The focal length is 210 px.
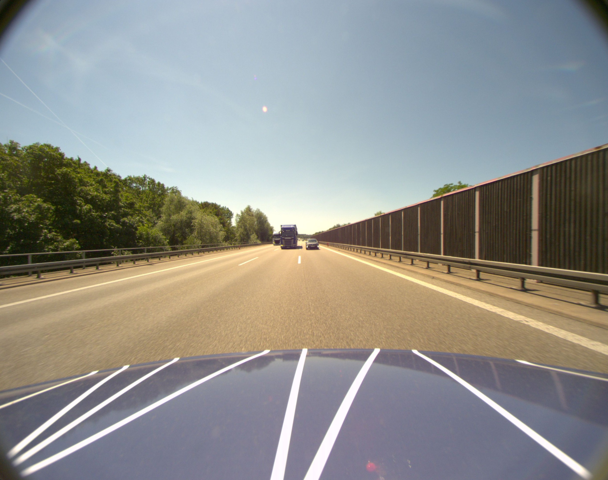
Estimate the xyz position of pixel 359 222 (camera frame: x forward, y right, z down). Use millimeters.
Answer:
(24891, 6278, -2372)

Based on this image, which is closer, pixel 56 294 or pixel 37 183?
pixel 56 294

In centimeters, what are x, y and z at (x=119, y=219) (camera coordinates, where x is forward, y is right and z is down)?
(1966, -1708, -209)

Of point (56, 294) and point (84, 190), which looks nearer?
point (56, 294)

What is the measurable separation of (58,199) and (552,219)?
2622cm

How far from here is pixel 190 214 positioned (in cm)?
3712

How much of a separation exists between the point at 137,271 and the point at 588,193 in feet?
59.9

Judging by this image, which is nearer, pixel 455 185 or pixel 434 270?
pixel 434 270

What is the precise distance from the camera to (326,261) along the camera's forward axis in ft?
48.6

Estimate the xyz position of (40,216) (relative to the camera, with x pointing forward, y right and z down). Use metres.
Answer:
(12.77, -15.80, -1.53)

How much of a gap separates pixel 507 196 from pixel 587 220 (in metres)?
2.10

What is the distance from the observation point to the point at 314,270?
11159mm

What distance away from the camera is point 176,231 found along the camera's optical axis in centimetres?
4150

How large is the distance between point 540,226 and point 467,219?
2.62 m

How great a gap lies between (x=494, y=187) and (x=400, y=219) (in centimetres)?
699

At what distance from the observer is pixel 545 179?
5.80m

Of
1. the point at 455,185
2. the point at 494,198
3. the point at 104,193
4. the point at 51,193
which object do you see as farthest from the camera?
the point at 455,185

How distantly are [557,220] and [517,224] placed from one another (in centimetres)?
106

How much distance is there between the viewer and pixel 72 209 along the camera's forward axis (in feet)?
50.9

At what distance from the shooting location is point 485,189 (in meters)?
7.67

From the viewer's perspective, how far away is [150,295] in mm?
6802

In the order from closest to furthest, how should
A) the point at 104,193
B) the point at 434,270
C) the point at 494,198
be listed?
the point at 494,198 → the point at 434,270 → the point at 104,193

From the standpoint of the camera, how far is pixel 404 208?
13.7 metres
